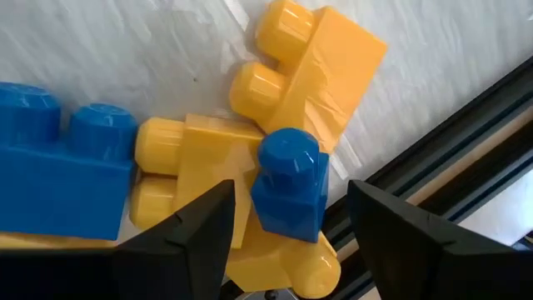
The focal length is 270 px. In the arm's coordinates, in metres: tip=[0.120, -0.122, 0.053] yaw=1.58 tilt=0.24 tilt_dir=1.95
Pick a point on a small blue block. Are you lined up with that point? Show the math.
Small blue block: pixel (286, 183)
Where the gripper would land: (280, 179)
Gap right in the image ≈ 0.004 m
Gap up in the image ≈ -0.003 m
Image right, in the arm's axes = (cos(yaw), sin(yaw)) = (cos(1.58), sin(1.58)) = (-0.009, 1.000)
Image up, in the arm's axes = (-sin(yaw), cos(yaw)) = (-1.000, -0.009)
Move = gap right · image right + gap up · image up = 0.004 · (-0.009, 1.000) + (-0.003) · (-1.000, -0.009) = (0.003, 0.004) m
New position = tip + move = (0.120, -0.122) + (0.003, 0.004) = (0.123, -0.118) m
Distance to move = √(0.003² + 0.004²) = 0.005 m
Lined up (within 0.02 m)? 0.005 < 0.02, so yes
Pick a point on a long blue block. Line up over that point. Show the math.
Long blue block: pixel (57, 167)
Where the gripper would land: (280, 179)
Gap right in the image ≈ -0.096 m
Gap up in the image ≈ 0.009 m
Image right, in the arm's axes = (cos(yaw), sin(yaw)) = (cos(1.58), sin(1.58)) = (-0.009, 1.000)
Image up, in the arm's axes = (-sin(yaw), cos(yaw)) = (-1.000, -0.009)
Move = gap right · image right + gap up · image up = -0.096 · (-0.009, 1.000) + 0.009 · (-1.000, -0.009) = (-0.008, -0.096) m
New position = tip + move = (0.120, -0.122) + (-0.008, -0.096) = (0.112, -0.218) m
Distance to move = √((-0.008)² + (-0.096)²) = 0.096 m
Lined up before moving (within 0.02 m)? 0.096 ≥ 0.02, so no
